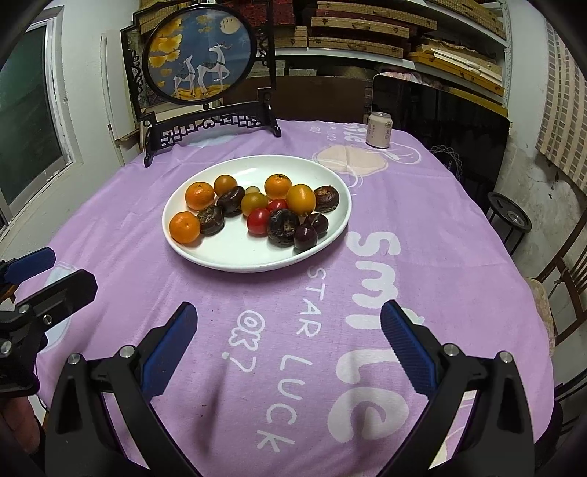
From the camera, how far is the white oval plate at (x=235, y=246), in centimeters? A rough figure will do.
26 cm
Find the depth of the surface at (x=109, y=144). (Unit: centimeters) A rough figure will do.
101 cm
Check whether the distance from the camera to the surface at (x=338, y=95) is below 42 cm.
No
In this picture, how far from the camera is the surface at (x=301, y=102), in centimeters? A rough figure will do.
109 cm
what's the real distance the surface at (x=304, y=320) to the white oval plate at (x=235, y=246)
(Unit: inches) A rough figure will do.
5 in
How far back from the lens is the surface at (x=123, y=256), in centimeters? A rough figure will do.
25 cm
